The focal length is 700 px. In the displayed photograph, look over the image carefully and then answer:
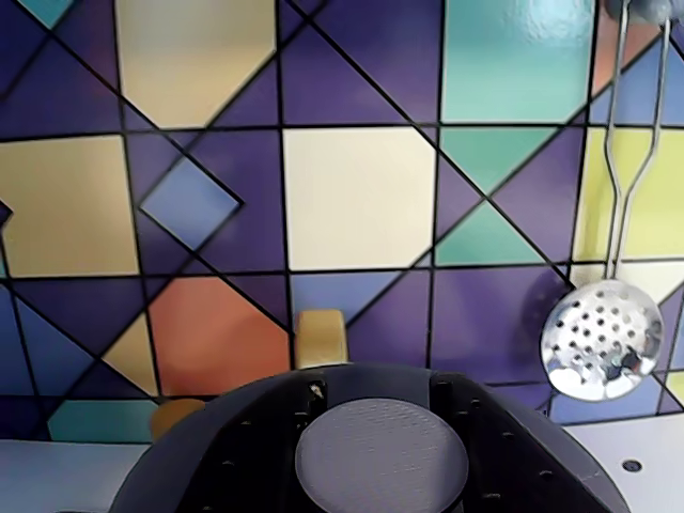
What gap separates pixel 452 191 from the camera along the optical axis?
298 mm

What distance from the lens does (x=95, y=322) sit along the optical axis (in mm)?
319

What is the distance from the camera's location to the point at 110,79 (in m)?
0.274

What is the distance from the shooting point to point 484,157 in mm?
292

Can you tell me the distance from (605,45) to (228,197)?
6.56 inches

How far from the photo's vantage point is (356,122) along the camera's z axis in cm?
28.5

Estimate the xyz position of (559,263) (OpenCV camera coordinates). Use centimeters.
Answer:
(8.7, 0.5, 31.5)

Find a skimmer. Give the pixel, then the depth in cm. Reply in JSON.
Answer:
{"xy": [601, 342], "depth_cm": 31.7}

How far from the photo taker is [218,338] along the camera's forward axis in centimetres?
32.5

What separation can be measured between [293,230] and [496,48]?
11.3cm

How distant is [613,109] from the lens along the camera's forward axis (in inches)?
11.06

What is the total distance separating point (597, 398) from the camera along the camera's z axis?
324mm

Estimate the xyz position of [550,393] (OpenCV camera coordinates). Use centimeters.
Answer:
(9.3, 7.1, 35.1)

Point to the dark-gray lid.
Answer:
(169, 467)

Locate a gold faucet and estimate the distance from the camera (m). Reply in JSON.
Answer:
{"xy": [322, 337], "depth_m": 0.263}

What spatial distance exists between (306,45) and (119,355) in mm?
170

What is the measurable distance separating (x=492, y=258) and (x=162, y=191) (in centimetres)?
14.6
